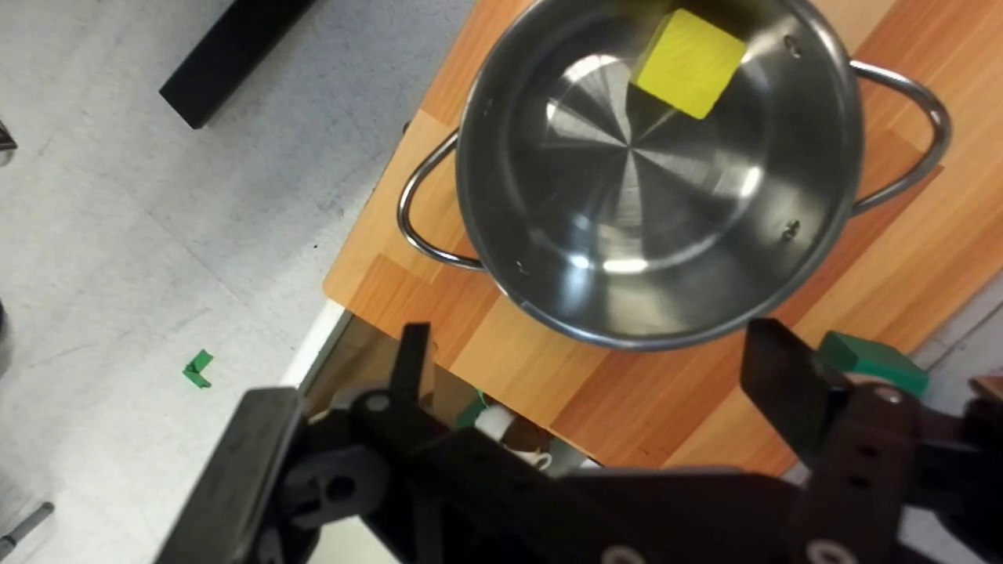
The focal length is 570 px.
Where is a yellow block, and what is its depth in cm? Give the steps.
Pixel: (691, 59)
Endpoints: (651, 43), (727, 85)
Span in the image = √((727 - 651)² + (85 - 43)²) = 87 px
True span ≈ 3.3 cm
Depth = focal length × true span / span in the image = 570 × 3.3 / 87 = 21.6 cm
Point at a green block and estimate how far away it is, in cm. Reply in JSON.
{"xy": [855, 355], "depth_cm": 26.2}
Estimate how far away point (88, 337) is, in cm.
104.2
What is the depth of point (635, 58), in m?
0.233
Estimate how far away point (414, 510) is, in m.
0.095
